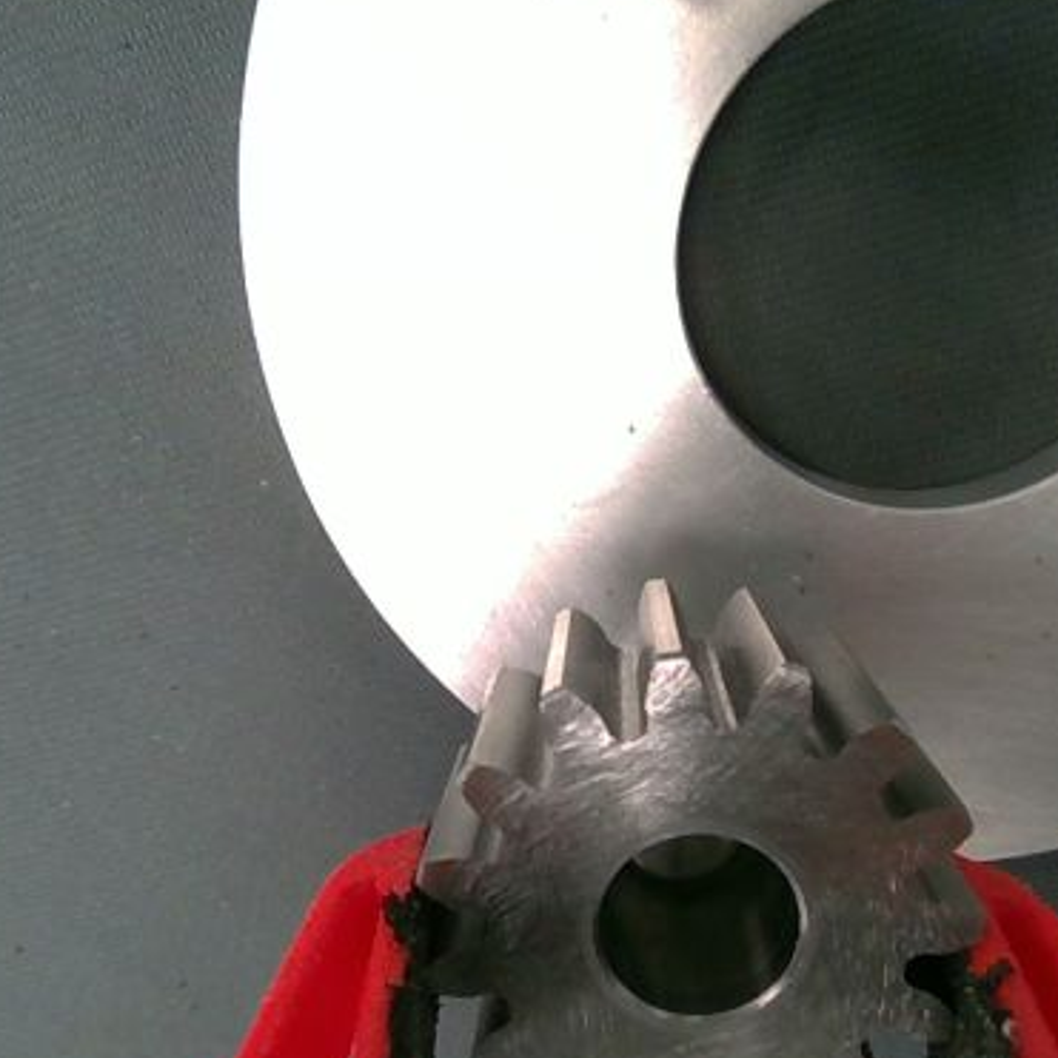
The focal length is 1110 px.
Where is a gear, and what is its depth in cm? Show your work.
Position in the image: (677, 919)
Opposite edges: (489, 702), (869, 1052)
Size in the image = sqrt((869 - 489)^2 + (1052 - 702)^2) = 517 px
Actual size: about 3.8 cm
Distance = focal length * actual size / size in the image = 1110 * 3.8 / 517 = 8.2 cm
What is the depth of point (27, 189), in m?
0.113
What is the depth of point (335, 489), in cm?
11.5
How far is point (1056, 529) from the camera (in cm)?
11.2
